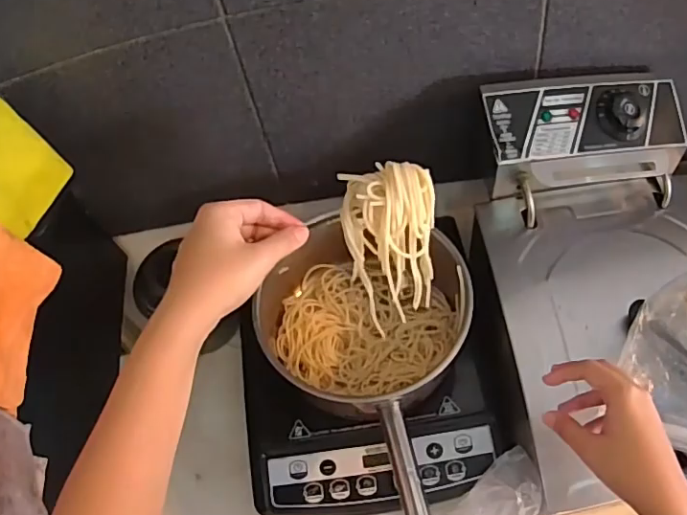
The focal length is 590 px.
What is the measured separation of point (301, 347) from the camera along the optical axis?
0.628 metres

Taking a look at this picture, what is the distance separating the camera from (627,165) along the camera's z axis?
22.32 inches

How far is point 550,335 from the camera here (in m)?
0.535

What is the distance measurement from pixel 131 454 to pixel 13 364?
8.65 inches

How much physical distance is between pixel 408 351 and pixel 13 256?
40.4 cm

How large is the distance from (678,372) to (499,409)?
201mm

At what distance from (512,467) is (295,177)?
0.416m

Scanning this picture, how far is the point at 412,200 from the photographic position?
41.1 centimetres

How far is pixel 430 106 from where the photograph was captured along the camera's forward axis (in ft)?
2.059

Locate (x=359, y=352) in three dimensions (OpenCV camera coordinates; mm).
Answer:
(18, 102, 627)

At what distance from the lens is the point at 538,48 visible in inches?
22.08

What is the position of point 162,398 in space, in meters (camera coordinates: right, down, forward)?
(-0.109, 0.084, 0.338)

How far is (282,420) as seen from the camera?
61.5 centimetres

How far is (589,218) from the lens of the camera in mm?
594

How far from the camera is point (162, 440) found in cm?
33.7

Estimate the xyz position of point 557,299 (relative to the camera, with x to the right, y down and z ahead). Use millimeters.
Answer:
(209, 38, 551)

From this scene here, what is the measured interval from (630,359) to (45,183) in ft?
1.835
